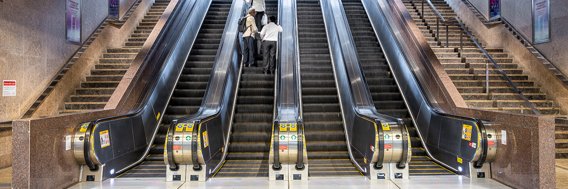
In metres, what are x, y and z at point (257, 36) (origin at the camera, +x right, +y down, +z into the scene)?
(-0.67, -1.48, 8.90)

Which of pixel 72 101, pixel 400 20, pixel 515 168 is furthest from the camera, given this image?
pixel 400 20

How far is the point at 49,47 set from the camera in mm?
7165

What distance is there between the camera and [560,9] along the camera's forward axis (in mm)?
7823

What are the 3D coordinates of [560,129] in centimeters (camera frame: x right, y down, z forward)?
(425, 53, 537)

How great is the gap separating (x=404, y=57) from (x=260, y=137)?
369 centimetres

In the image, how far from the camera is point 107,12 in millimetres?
9748

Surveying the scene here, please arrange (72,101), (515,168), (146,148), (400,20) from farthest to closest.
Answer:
(400,20) → (72,101) → (146,148) → (515,168)

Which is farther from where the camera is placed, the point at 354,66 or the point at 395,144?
the point at 354,66

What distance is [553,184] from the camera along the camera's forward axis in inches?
156

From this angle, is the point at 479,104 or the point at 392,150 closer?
the point at 392,150

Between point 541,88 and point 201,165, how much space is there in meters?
7.58

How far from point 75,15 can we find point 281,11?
17.8 ft

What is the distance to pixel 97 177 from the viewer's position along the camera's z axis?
4.73 meters

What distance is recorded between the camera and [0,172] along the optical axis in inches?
218

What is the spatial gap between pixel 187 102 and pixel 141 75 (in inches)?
45.3

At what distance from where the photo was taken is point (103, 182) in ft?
15.4

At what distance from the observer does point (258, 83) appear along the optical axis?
8.24 m

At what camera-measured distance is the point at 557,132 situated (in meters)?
6.50

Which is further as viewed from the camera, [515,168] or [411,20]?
[411,20]

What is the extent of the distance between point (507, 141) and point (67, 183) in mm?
5642

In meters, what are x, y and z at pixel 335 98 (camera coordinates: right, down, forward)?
(1.13, 0.09, 7.72)

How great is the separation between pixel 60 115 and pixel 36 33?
344 centimetres
